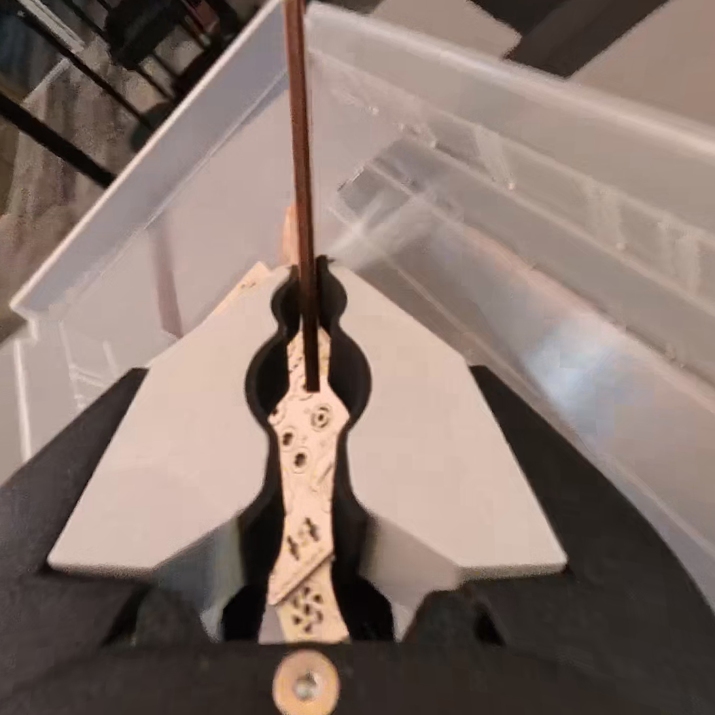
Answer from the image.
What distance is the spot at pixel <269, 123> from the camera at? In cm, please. That's 27.5 centimetres.
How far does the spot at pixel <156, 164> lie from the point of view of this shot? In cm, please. About 25.8 centimetres.
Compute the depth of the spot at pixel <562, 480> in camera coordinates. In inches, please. Maybe 3.1 inches.
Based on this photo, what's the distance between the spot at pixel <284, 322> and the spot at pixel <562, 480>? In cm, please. The distance is about 6.1 centimetres.
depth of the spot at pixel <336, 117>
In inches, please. 12.4 inches from the camera.
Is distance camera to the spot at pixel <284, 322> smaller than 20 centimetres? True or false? true
